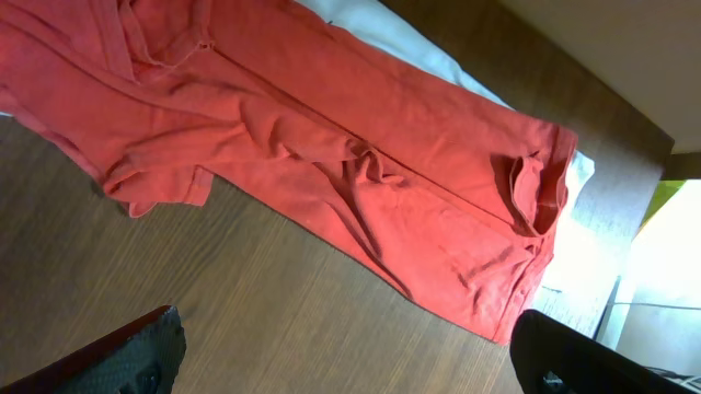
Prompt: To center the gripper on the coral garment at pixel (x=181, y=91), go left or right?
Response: left

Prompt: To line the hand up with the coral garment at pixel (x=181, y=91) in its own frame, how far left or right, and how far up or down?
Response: 12.9 centimeters to the left, 3.1 centimeters up

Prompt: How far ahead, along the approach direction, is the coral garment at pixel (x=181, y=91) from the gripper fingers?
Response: 20.8 centimeters

